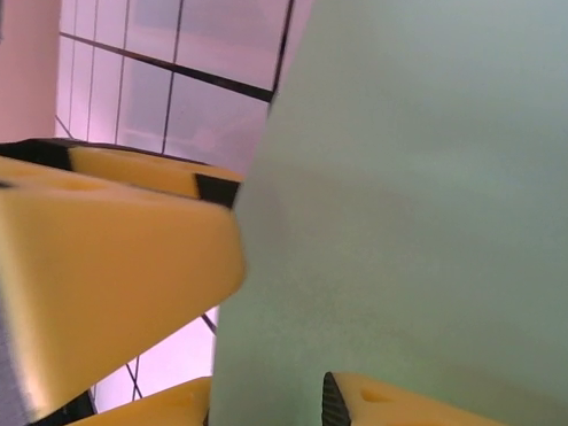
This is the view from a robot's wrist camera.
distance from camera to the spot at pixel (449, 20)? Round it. About 0.10 meters.
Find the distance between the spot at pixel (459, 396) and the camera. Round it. About 0.09 meters.
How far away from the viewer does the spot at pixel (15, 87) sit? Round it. About 0.57 meters.
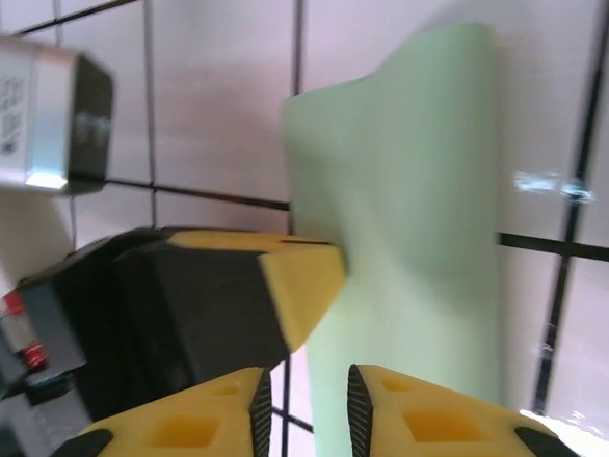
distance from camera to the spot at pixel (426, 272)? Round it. About 0.14 meters.
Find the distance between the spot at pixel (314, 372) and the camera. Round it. About 0.18 meters.
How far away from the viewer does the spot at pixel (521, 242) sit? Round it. About 0.13 meters.
